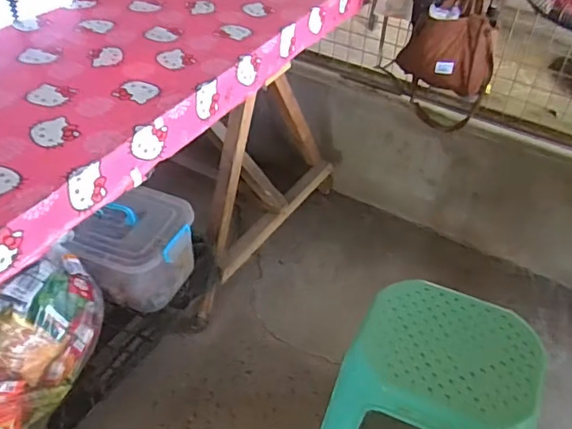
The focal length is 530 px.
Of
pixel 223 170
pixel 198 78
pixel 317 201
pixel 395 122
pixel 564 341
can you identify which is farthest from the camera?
pixel 317 201

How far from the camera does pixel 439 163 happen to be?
1912mm

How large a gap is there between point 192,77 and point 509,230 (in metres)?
1.38

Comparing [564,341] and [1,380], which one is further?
[564,341]

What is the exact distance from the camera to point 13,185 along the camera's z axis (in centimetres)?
82.9

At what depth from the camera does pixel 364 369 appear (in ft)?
3.03

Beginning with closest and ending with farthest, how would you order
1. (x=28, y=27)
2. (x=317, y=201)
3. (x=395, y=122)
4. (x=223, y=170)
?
(x=28, y=27)
(x=223, y=170)
(x=395, y=122)
(x=317, y=201)

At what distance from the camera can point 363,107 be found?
1.90 meters

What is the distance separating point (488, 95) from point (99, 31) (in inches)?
45.88

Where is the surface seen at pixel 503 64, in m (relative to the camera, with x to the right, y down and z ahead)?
(0.666, -0.457, 1.578)

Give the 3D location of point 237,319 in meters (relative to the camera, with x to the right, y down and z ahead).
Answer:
(-0.153, 0.340, 1.701)

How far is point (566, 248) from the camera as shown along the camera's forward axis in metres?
1.80

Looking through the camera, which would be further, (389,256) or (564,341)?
(389,256)

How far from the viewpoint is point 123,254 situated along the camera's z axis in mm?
1198

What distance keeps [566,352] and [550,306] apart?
1.033 ft

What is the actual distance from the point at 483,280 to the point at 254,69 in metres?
1.15

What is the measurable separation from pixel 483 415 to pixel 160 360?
1.05m

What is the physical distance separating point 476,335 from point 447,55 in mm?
845

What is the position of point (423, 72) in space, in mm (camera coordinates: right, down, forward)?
(405, -414, 1524)

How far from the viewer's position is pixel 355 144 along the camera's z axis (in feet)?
6.57

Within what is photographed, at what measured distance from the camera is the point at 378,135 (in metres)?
1.94

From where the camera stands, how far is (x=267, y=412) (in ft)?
4.89

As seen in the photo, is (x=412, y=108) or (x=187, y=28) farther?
(x=412, y=108)
